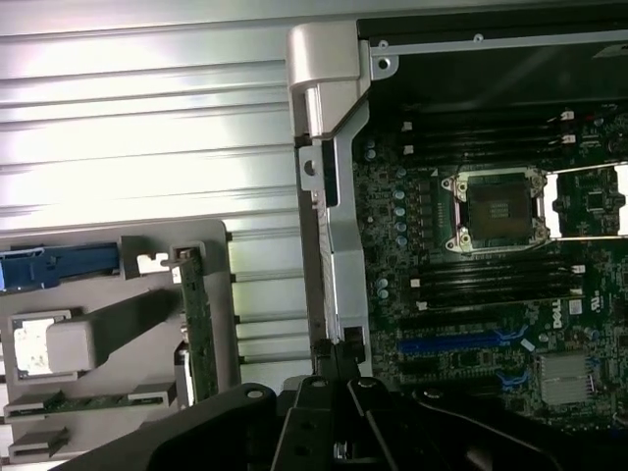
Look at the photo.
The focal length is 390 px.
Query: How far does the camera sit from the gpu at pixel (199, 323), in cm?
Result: 31.3 cm
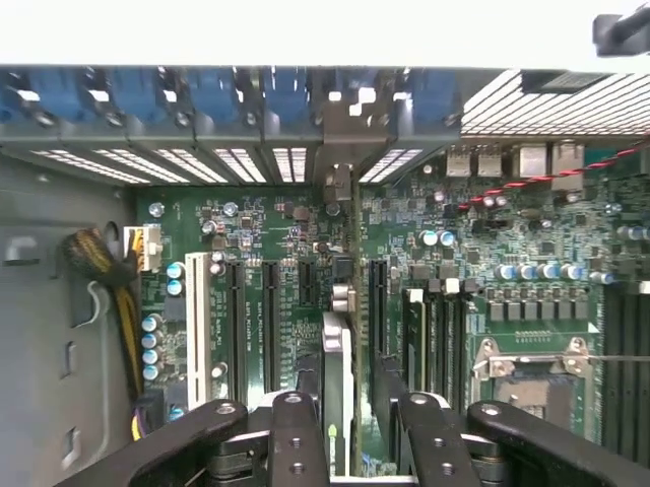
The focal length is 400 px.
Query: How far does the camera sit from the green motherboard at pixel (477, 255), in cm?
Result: 23.6 cm
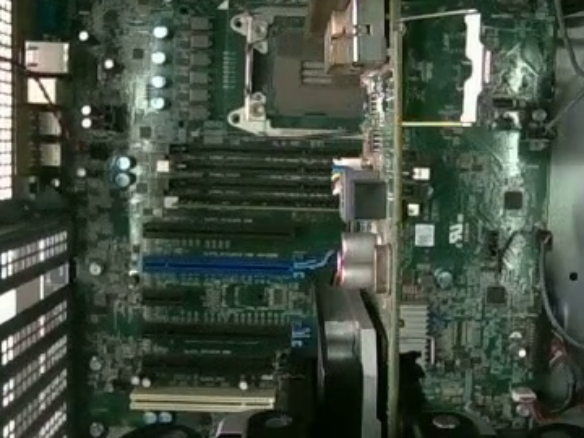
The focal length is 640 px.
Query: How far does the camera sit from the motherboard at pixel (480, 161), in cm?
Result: 37.8 cm
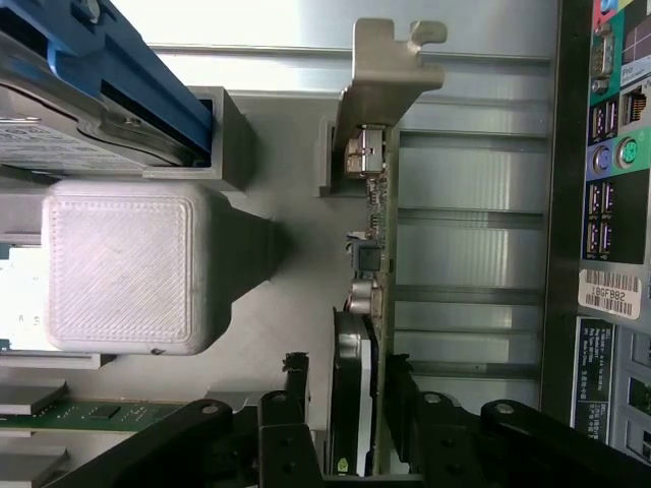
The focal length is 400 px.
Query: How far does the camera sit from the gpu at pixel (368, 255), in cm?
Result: 12.9 cm
